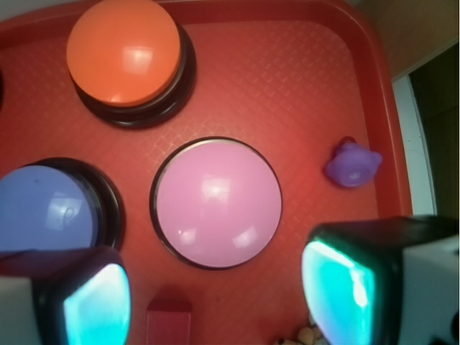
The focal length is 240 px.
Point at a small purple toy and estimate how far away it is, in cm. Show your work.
Position in the image: (353, 167)
Opposite edges: (335, 155), (373, 176)
Size in the image = sqrt((373 - 335)**2 + (176 - 155)**2) = 43 px
Physical size ~ 3.0 cm
Depth = focal length * physical size / size in the image = 240 * 3.0 / 43 = 16.7 cm
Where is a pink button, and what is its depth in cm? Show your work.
Position in the image: (216, 197)
Opposite edges: (181, 150), (251, 257)
Size in the image = sqrt((251 - 181)**2 + (257 - 150)**2) = 128 px
Physical size ~ 7.3 cm
Depth = focal length * physical size / size in the image = 240 * 7.3 / 128 = 13.7 cm
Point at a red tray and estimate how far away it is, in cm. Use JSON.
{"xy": [292, 78], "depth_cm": 18.1}
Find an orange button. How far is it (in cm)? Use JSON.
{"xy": [123, 44], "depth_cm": 13.7}
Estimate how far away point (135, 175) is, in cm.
16.5
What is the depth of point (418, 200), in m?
0.182
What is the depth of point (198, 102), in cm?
17.4
